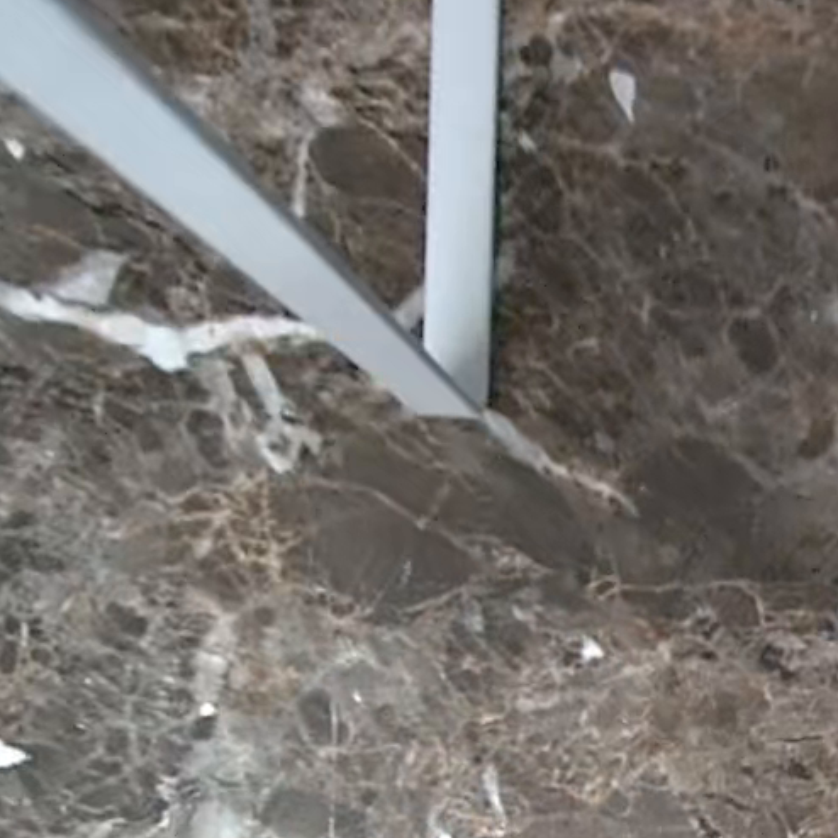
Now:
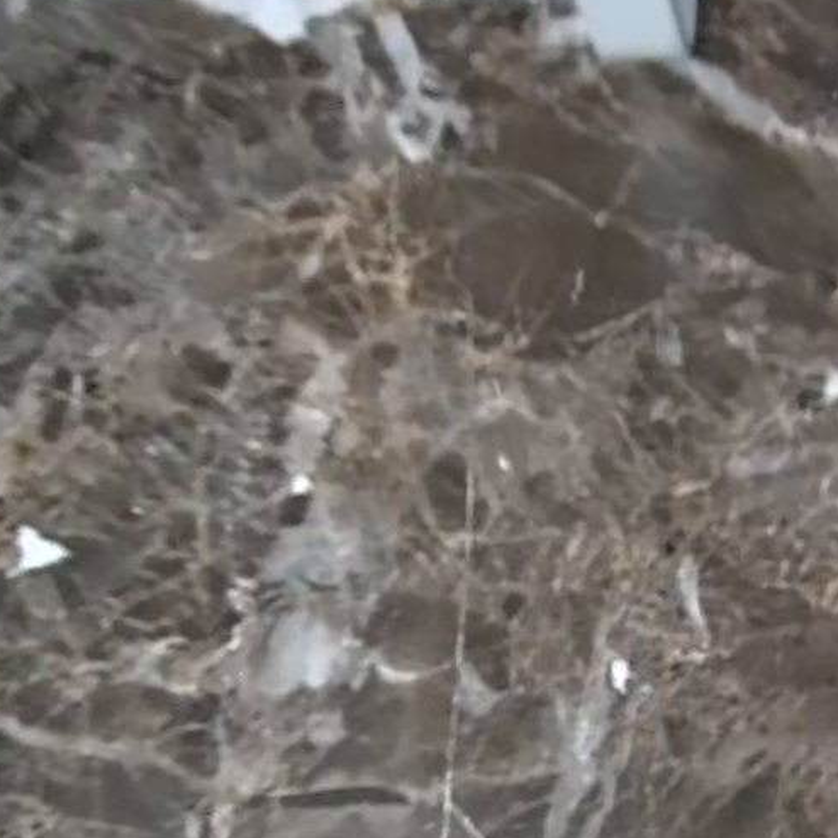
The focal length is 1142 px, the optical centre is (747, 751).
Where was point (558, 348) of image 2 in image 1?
[394, 616]
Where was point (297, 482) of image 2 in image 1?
[204, 708]
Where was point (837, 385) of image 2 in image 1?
[590, 650]
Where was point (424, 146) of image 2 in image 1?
[287, 461]
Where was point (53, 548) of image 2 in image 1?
[16, 753]
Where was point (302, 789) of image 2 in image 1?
out of view
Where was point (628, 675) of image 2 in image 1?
out of view
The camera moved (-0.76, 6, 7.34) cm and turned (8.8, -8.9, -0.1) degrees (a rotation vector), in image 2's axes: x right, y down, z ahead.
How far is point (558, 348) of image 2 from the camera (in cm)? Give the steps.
Match in image 1: (394, 616)
Lens distortion: small, but non-square pixels can throw off triangulation
Depth ≈ 15.2 cm
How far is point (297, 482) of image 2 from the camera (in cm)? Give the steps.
Match in image 1: (204, 708)
Lens distortion: small, but non-square pixels can throw off triangulation
Depth ≈ 15.4 cm
